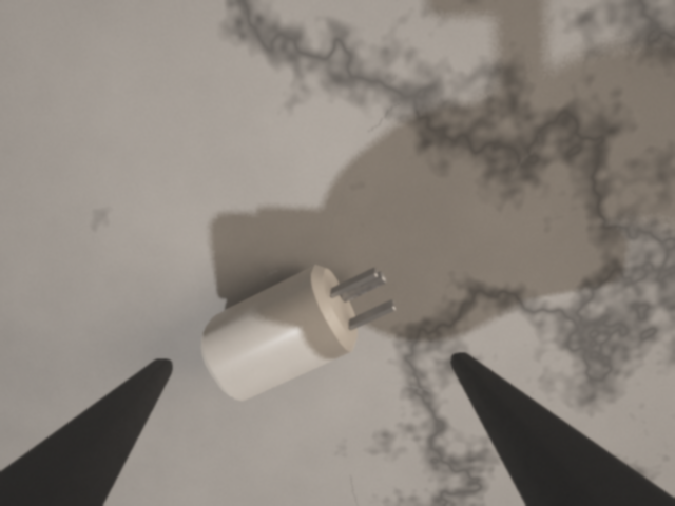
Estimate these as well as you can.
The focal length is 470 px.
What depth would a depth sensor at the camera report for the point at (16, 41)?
about 15.8 cm
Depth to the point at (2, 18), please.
about 15.6 cm
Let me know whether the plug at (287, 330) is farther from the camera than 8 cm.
yep
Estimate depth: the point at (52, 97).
about 16.2 cm
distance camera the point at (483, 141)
about 15.8 cm
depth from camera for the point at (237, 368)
about 15.3 cm
